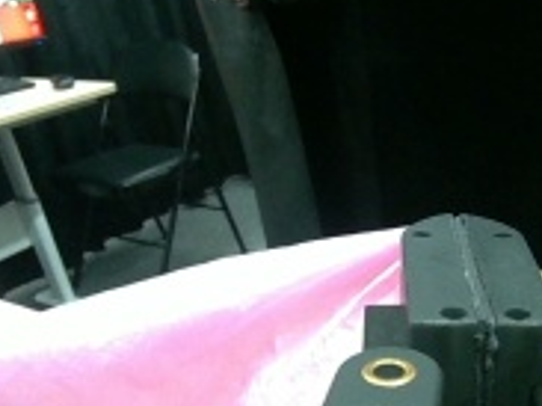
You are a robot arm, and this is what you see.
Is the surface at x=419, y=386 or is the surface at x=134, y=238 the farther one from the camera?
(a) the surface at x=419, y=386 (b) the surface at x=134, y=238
(b) the surface at x=134, y=238
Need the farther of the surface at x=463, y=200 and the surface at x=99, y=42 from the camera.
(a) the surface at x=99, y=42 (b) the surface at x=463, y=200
(a) the surface at x=99, y=42
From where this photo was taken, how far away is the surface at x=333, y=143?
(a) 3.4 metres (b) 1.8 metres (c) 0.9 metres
(b) 1.8 metres
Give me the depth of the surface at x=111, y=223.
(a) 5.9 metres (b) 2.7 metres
(b) 2.7 metres
